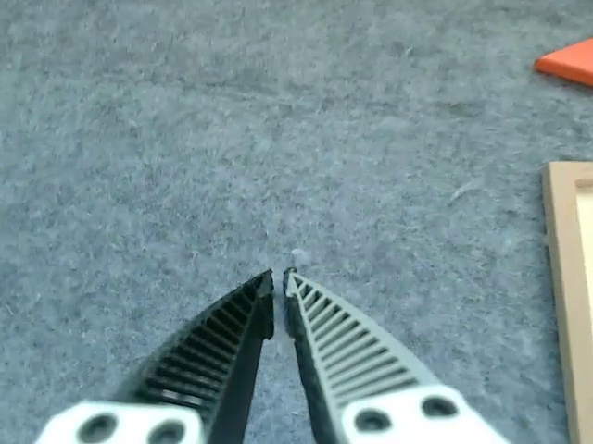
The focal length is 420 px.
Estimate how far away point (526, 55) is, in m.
0.217
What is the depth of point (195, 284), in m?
0.207
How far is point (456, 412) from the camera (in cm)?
7.3
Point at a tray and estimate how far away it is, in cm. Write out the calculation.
Location: (563, 277)
Endpoints: (567, 162), (567, 422)
Size in pixels = 422 - 162 = 260 px
Physical size ~ 11.1 cm
Depth = focal length * physical size / size in pixels = 420 * 11.1 / 260 = 17.9 cm
